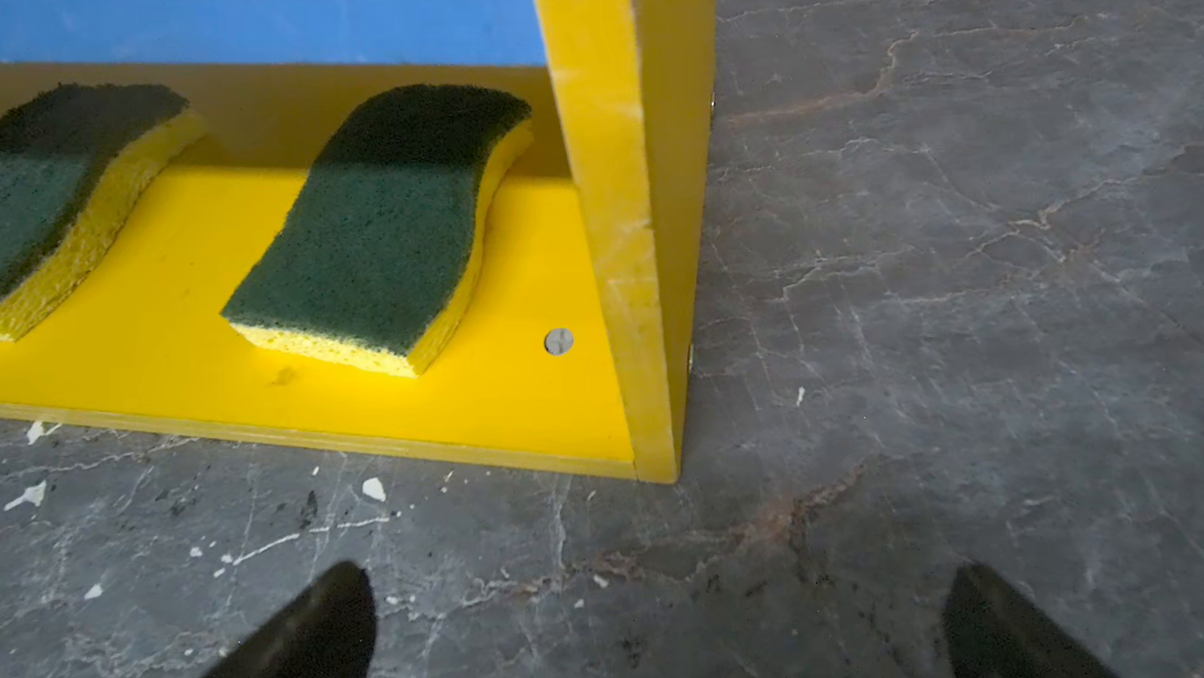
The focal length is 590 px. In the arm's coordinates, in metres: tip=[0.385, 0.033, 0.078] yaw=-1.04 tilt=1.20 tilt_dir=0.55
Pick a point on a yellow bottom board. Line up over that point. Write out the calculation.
Yellow bottom board: at (134, 358)
Spot straight below the gripper: (670, 672)
Offset right in the picture ~ -0.181 m
Offset up in the picture ~ 0.085 m
Picture right, in the arm's axes = (cos(yaw), sin(yaw)) = (cos(-1.04), sin(-1.04)) = (0.506, -0.862)
Picture up, in the arm's axes = (-sin(yaw), cos(yaw)) = (0.862, 0.506)
Move = offset right * picture right + offset up * picture up = -0.181 * (0.506, -0.862) + 0.085 * (0.862, 0.506) = (-0.018, 0.199) m
Target = tip + move = (0.385, 0.033) + (-0.018, 0.199) = (0.367, 0.232) m
Distance to move = sqrt((-0.018)**2 + 0.199**2) = 0.200 m
Lined up to begin with (within 0.02 m)? 0.200 >= 0.02, so no
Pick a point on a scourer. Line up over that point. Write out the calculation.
Scourer: at (357, 289)
Spot straight below the gripper: (670, 672)
Offset right in the picture ~ -0.096 m
Offset up in the picture ~ 0.091 m
Picture right, in the arm's axes = (cos(yaw), sin(yaw)) = (cos(-1.04), sin(-1.04)) = (0.506, -0.862)
Picture up, in the arm's axes = (-sin(yaw), cos(yaw)) = (0.862, 0.506)
Move = offset right * picture right + offset up * picture up = -0.096 * (0.506, -0.862) + 0.091 * (0.862, 0.506) = (0.030, 0.129) m
Target = tip + move = (0.385, 0.033) + (0.030, 0.129) = (0.415, 0.162) m
Distance to move = sqrt(0.030**2 + 0.129**2) = 0.132 m
Lined up to begin with (within 0.02 m)? 0.132 >= 0.02, so no
